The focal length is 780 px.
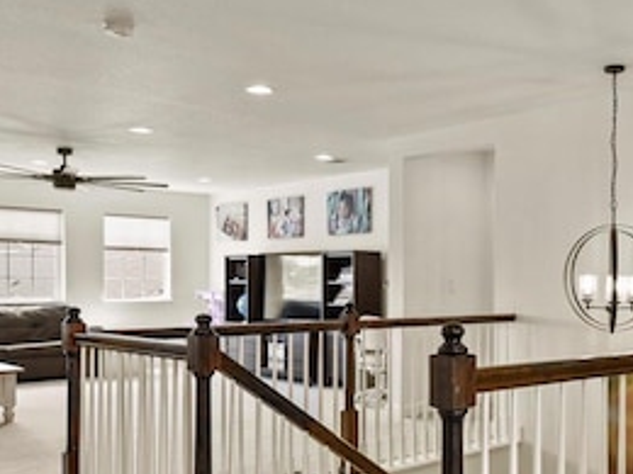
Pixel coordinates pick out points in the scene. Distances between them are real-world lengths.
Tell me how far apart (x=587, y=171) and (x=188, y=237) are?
7549 mm

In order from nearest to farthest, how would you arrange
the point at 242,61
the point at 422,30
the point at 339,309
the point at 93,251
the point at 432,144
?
1. the point at 422,30
2. the point at 242,61
3. the point at 432,144
4. the point at 339,309
5. the point at 93,251

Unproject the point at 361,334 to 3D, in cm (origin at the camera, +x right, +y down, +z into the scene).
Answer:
(31, 63, 505)

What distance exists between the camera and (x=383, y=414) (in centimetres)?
597

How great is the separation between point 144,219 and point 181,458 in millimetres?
8685

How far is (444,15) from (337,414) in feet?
8.37

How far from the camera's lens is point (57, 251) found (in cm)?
1102

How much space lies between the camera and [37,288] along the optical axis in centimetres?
1091

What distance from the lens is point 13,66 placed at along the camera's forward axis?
5255 mm

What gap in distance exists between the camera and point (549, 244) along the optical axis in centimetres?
561

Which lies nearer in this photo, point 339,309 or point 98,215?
point 339,309

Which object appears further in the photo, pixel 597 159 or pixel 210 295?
pixel 210 295

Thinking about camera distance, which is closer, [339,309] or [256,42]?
[256,42]

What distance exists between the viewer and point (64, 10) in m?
4.17

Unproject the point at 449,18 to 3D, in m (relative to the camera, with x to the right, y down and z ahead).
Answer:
(0.68, -1.09, 3.93)

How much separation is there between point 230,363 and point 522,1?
2133 mm

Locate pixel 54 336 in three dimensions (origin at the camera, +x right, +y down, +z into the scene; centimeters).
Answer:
(-311, 126, 1034)

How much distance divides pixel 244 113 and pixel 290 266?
388cm

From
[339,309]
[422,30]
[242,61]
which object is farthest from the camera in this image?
[339,309]

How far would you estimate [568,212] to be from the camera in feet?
18.0

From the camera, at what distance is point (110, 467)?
3.63 metres

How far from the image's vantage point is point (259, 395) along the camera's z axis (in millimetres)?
2920

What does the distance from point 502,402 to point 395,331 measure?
0.97 m
